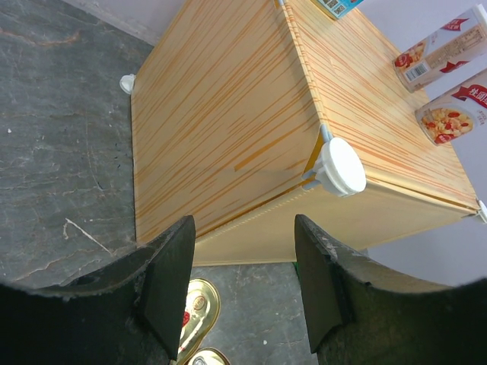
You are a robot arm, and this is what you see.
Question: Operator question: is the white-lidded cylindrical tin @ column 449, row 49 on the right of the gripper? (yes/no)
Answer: Yes.

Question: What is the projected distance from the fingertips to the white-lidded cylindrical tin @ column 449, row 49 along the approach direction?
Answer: 0.330 meters.

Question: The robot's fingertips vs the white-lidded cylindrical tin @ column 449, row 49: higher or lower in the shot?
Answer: Lower.

